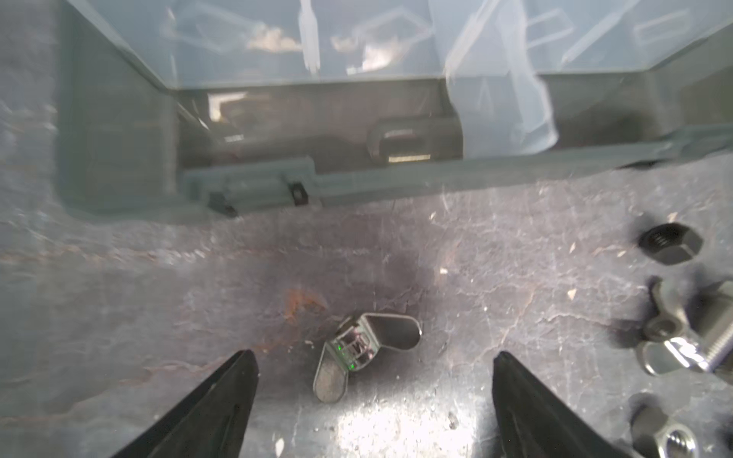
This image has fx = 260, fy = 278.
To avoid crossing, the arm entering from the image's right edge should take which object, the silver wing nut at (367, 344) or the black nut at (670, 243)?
the black nut
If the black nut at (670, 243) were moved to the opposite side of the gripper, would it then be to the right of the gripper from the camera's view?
no
